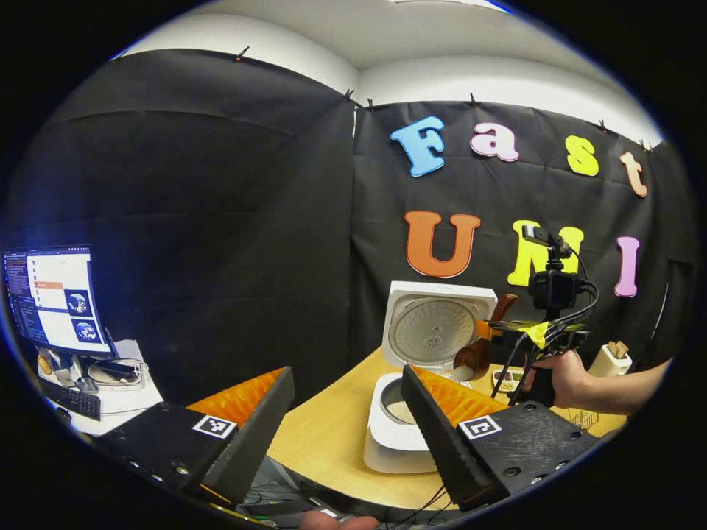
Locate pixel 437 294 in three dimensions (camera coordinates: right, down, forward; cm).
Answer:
(14.9, 6.1, 39.9)

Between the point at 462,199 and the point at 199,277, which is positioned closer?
the point at 199,277

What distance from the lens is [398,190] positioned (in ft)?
3.164

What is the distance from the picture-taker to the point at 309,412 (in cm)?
44.3

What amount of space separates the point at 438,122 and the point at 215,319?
125.5cm

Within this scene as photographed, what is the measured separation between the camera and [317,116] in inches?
31.02

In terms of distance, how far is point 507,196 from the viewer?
0.751 metres

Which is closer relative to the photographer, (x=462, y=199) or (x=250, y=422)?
(x=250, y=422)

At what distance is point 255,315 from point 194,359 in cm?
27.7

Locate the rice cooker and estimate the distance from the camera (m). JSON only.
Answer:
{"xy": [402, 434], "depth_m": 0.263}

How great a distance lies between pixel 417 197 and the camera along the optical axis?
3.049ft

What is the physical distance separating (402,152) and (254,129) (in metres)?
0.654

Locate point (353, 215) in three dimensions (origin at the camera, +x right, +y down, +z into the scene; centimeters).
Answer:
(0.1, -25.3, 103.2)

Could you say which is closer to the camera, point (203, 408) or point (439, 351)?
point (203, 408)

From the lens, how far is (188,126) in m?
0.428

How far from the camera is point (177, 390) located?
1.625 feet

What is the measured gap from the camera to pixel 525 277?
0.726 m

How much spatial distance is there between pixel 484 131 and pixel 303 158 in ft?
2.568
